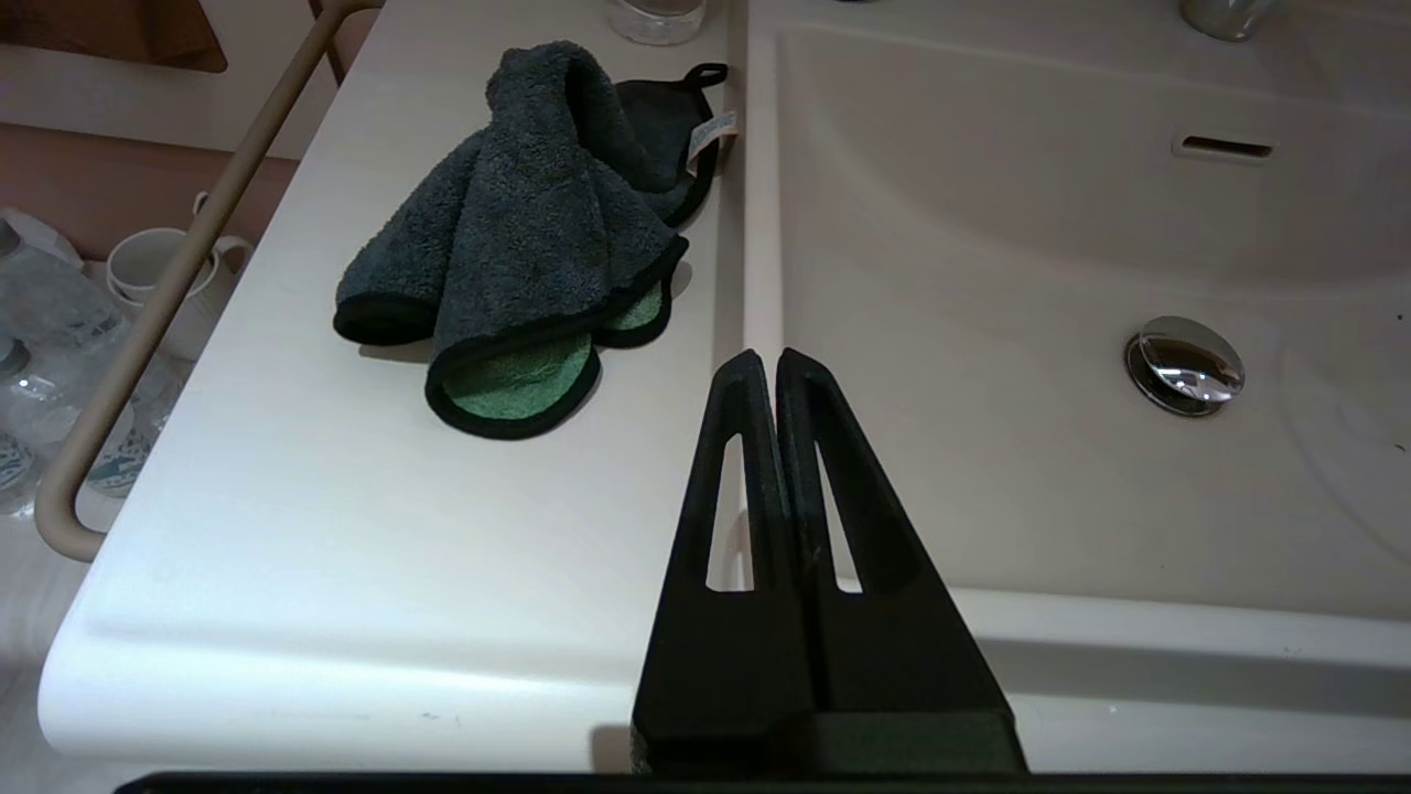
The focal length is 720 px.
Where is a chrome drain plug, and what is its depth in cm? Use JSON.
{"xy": [1183, 362], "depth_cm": 42.9}
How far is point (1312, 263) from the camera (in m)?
0.467
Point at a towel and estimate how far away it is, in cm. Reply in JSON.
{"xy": [516, 266], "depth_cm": 29.6}
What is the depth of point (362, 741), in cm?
24.1
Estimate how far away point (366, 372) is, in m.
0.324
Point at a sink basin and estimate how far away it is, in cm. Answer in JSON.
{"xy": [1065, 172], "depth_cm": 45.5}
